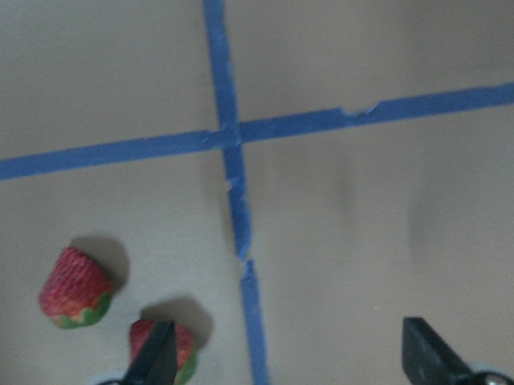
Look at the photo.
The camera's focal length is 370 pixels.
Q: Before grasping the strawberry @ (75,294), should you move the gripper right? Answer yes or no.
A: No
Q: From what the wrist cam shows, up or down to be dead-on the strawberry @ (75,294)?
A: Up
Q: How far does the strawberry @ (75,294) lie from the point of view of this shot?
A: Approximately 171 millimetres
